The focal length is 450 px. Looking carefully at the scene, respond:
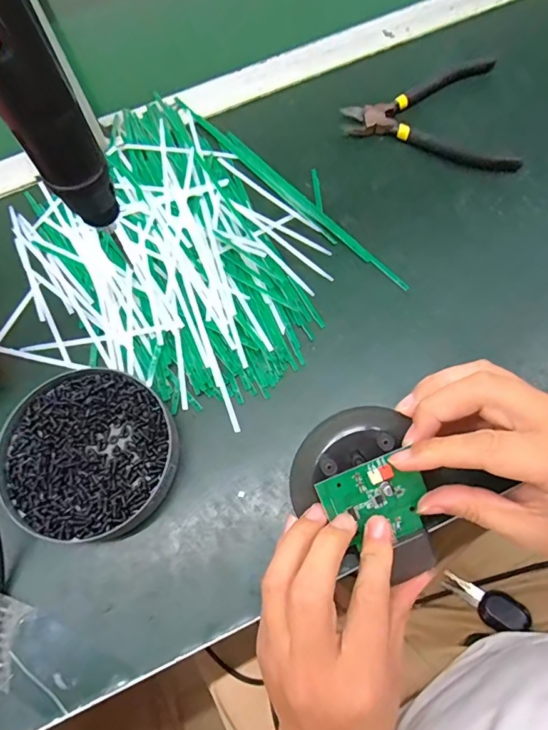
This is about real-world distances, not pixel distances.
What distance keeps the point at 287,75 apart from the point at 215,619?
46.6cm

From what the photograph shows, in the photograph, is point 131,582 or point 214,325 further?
point 214,325

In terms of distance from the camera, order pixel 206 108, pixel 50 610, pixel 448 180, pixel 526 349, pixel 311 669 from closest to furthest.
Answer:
pixel 311 669 < pixel 50 610 < pixel 526 349 < pixel 448 180 < pixel 206 108

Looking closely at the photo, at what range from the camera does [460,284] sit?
0.345 m

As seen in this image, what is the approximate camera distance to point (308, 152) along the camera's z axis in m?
0.405

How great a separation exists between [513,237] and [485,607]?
32.5 centimetres

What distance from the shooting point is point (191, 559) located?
28.0 cm

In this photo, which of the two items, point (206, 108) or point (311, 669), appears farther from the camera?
point (206, 108)

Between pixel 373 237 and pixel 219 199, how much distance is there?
128 mm

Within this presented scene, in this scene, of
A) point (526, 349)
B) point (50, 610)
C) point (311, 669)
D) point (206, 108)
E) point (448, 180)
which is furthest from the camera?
point (206, 108)

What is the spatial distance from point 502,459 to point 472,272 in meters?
0.181

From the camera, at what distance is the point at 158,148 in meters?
0.407

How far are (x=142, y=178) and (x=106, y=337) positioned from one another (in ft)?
0.486

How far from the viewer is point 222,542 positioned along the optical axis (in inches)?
11.10

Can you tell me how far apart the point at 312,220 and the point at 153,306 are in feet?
0.475

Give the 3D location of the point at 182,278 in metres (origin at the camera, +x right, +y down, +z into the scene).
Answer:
(-0.068, -0.064, 0.350)

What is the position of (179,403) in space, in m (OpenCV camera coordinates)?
(-0.066, 0.028, 0.320)

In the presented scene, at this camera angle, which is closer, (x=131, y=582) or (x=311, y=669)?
(x=311, y=669)

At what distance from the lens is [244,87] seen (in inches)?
17.43

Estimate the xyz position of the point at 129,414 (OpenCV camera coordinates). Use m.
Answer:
(-0.096, 0.034, 0.303)

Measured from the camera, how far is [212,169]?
0.399 metres

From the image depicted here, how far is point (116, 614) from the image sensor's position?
27.1 cm

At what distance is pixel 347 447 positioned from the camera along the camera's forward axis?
10.45 inches
